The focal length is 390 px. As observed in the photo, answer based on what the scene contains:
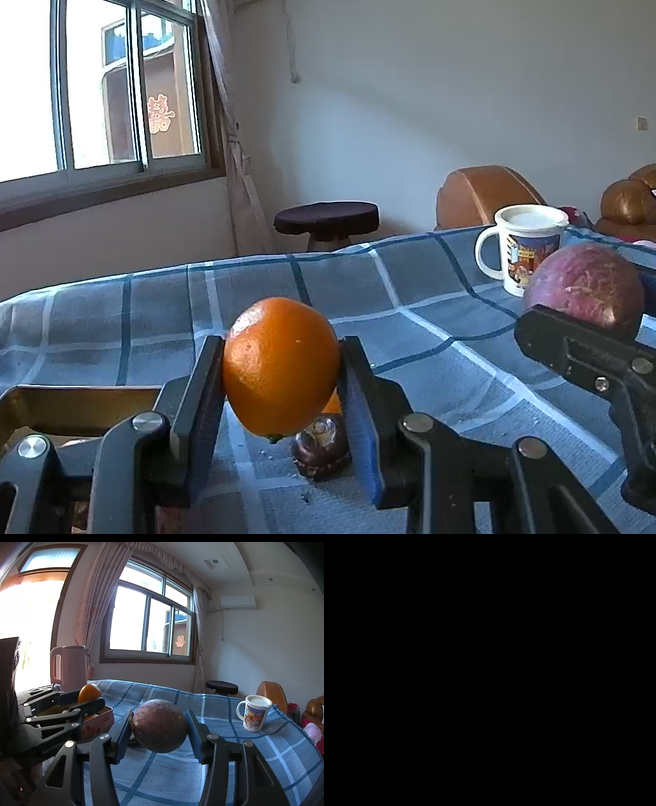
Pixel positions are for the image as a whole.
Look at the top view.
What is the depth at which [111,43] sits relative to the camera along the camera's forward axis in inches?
57.51

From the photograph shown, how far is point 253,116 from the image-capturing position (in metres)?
2.590

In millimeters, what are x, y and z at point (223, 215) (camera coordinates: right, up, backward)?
(-667, 328, -2439)

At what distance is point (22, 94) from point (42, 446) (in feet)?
5.137

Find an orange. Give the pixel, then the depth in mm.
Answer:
(280,367), 98 mm

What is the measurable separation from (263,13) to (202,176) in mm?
1300

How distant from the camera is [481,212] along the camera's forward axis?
4.350 feet

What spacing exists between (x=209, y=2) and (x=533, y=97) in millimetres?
2153

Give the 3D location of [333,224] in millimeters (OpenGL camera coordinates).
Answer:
(30, 234, -2173)

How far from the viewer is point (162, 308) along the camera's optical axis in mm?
411

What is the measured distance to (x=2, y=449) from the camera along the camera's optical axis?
19.0 cm

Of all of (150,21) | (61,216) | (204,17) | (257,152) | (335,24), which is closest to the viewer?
(61,216)

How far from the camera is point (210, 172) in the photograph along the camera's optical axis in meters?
2.252

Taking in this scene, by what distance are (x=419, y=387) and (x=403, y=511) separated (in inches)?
4.94

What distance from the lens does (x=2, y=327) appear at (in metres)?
0.354

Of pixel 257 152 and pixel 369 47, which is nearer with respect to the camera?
pixel 369 47

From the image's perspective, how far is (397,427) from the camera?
8.1cm

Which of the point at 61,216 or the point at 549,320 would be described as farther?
the point at 61,216
